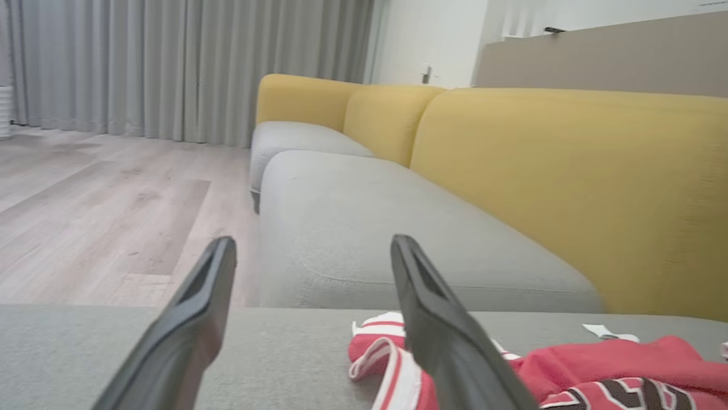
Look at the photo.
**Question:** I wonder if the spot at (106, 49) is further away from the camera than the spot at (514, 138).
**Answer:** yes

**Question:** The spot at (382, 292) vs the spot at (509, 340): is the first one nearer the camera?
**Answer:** no

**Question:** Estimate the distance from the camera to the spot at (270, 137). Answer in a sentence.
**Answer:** The distance from the camera to the spot at (270, 137) is 190.8 centimeters.

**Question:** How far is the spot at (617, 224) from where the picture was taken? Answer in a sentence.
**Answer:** The camera is separated from the spot at (617, 224) by 77.9 centimeters.

